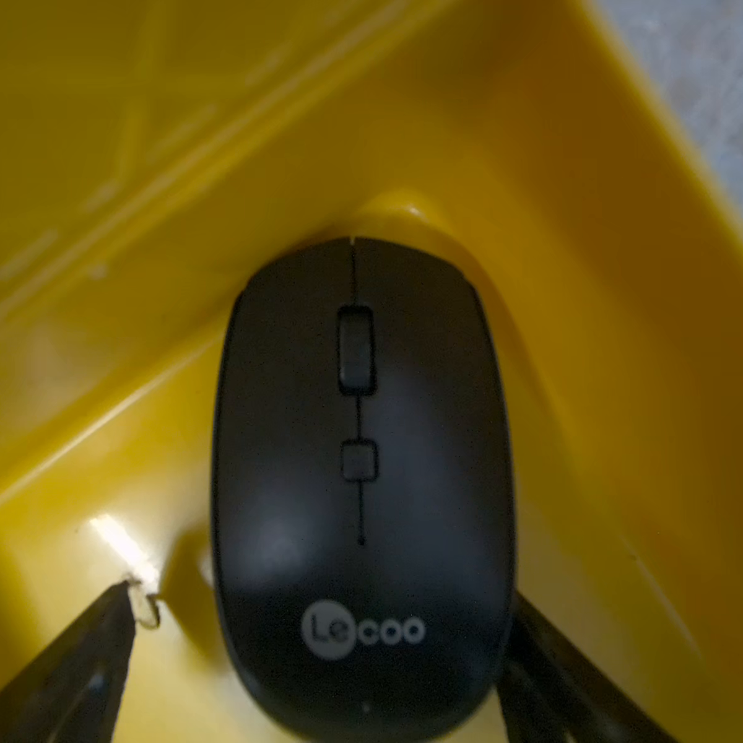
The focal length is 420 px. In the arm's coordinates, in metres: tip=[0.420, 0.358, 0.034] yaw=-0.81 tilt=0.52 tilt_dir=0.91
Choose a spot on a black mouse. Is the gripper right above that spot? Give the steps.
Black mouse: at (361, 488)
Where the gripper would land: (327, 609)
Offset right in the image: about 0.008 m
Offset up in the image: about 0.030 m
Image right, in the arm's axes = (cos(yaw), sin(yaw)) = (cos(-0.81), sin(-0.81)) = (0.689, -0.724)
Image up, in the arm's axes = (-sin(yaw), cos(yaw)) = (0.724, 0.689)
Move = offset right * image right + offset up * image up = 0.008 * (0.689, -0.724) + 0.030 * (0.724, 0.689) = (0.027, 0.015) m
New position = tip + move = (0.420, 0.358) + (0.027, 0.015) = (0.447, 0.373) m
Distance to move = sqrt(0.027^2 + 0.015^2) = 0.031 m
Lined up (within 0.02 m)? 0.031 >= 0.02, so no
